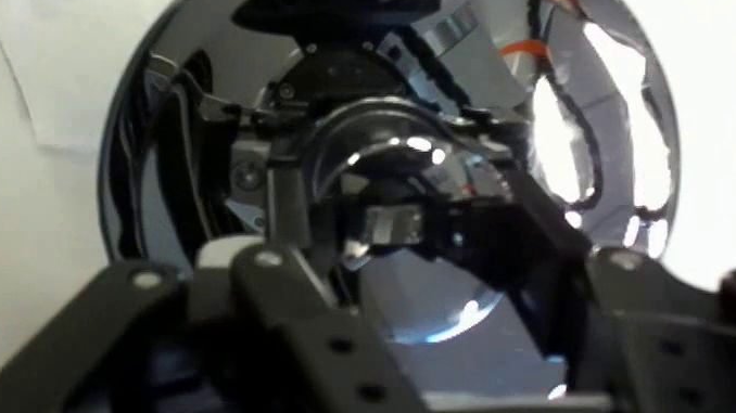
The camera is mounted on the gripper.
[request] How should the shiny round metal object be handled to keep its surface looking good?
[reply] Gently, without scraping the surface.
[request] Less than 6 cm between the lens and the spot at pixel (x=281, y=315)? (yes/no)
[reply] No
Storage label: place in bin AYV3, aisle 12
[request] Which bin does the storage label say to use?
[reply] The label says to use bin AYV3.
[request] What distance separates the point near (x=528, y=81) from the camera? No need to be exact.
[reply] Roughly 20 cm
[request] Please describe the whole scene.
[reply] A large, round, mirror-like metal object sits on a pale surface, with black gripper parts in front of it. Its polished surface shows dark, distorted reflections of the equipment above, along with bright highlights and a small patch of orange.
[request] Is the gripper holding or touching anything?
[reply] The black gripper parts are in front of a shiny round metal object, but it isn't clear whether they are touching it.
